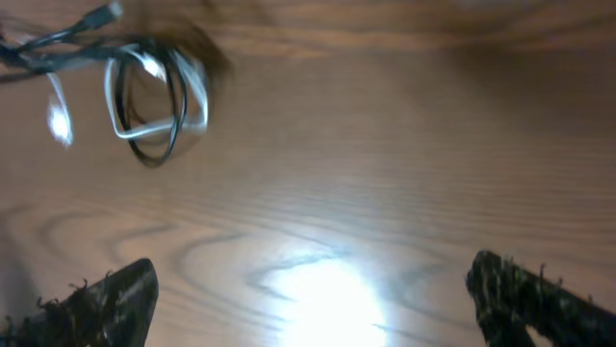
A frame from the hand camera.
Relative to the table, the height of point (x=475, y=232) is 0 mm.
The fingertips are 197 mm off the table.
